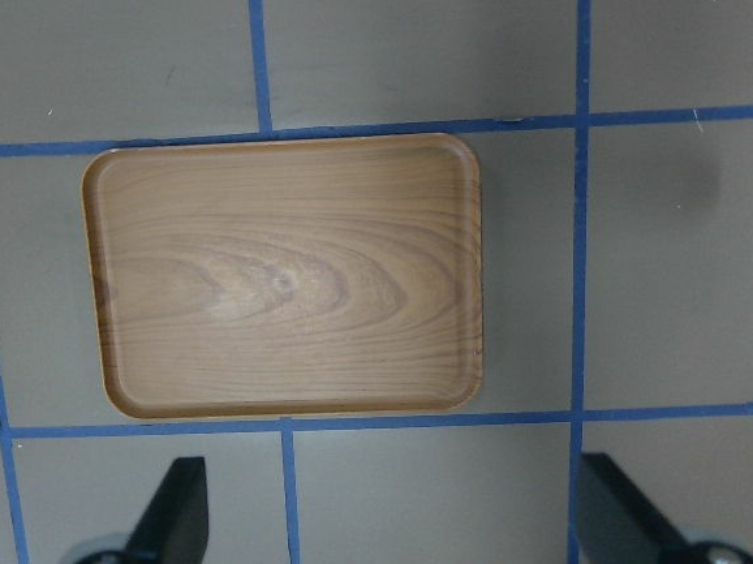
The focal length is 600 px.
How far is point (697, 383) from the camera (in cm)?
49.4
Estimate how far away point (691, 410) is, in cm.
49.8
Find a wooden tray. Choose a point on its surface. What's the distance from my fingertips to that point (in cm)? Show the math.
Where the fingertips would meet: at (386, 469), depth ~ 16.0 cm
Wooden tray: at (297, 276), depth ~ 48.5 cm
Forward = object depth - fingertip depth = 48.5 - 16.0 = 32.5 cm
Right of the fingertips ~ -4.7 cm
Down from the fingertips ~ -3.7 cm
Straight-line distance = sqrt(forward**2 + right**2 + down**2) = sqrt(32.5**2 + (-4.7)**2 + (-3.7)**2) = 33.0 cm
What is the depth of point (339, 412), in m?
0.502
